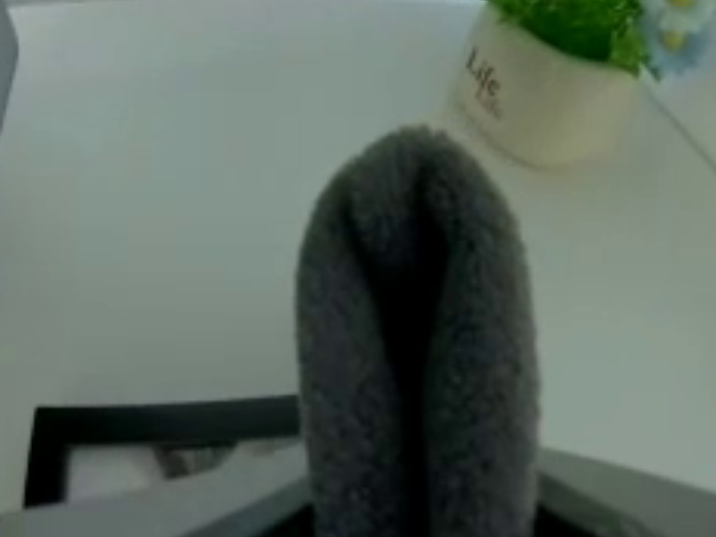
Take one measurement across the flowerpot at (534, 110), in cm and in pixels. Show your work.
Real span ≈ 7.2 cm
Edges: (512, 157), (561, 53)
Span in pixels = sqrt((561 - 512)^2 + (157 - 53)^2) = 115 px
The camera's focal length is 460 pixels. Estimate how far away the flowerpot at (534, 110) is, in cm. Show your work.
Depth = focal length * real span / span in pixels = 460 * 7.2 / 115 = 28.8 cm
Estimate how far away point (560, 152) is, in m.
0.30
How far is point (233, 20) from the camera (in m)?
0.36
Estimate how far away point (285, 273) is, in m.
0.21
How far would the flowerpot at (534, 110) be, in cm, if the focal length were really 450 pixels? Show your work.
Depth = focal length * real span / span in pixels = 450 * 7.2 / 115 = 28.2 cm
